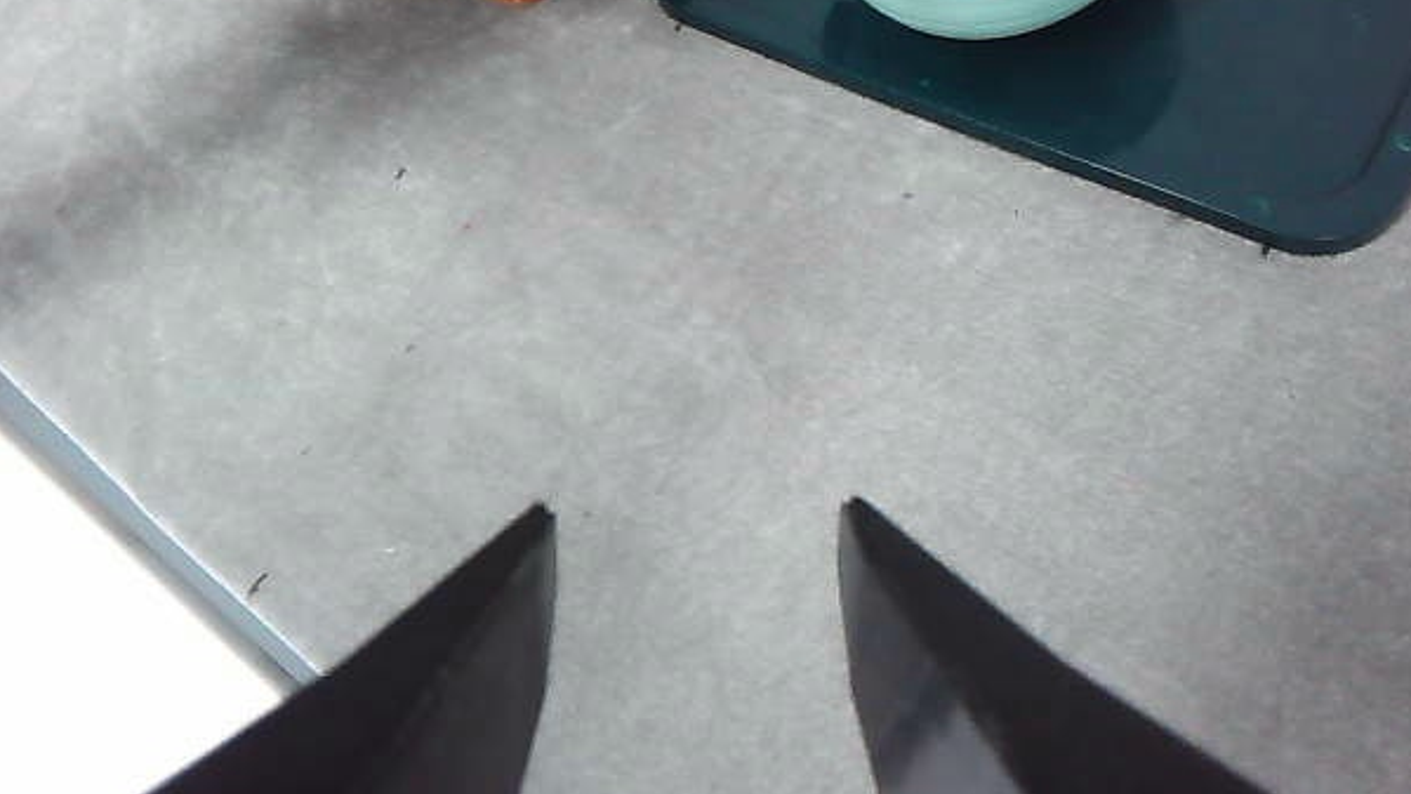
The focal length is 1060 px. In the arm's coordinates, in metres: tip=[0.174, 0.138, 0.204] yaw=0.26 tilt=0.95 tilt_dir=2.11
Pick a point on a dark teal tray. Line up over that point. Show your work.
Dark teal tray: pixel (1242, 85)
Spot straight below the gripper: (939, 740)
Gap right in the picture ≈ 0.110 m
Gap up in the picture ≈ 0.179 m
Picture right, in the arm's axes = (cos(yaw), sin(yaw)) = (cos(0.26), sin(0.26)) = (0.966, 0.257)
Picture up, in the arm's axes = (-sin(yaw), cos(yaw)) = (-0.257, 0.966)
Move = gap right × picture right + gap up × picture up = 0.110 × (0.966, 0.257) + 0.179 × (-0.257, 0.966) = (0.060, 0.201) m
Goal = tip + move = (0.174, 0.138) + (0.060, 0.201) = (0.234, 0.339) m
Length of the move = √(0.060² + 0.201²) = 0.210 m
Lined up already (within 0.02 m)? 0.210 ≥ 0.02, so no
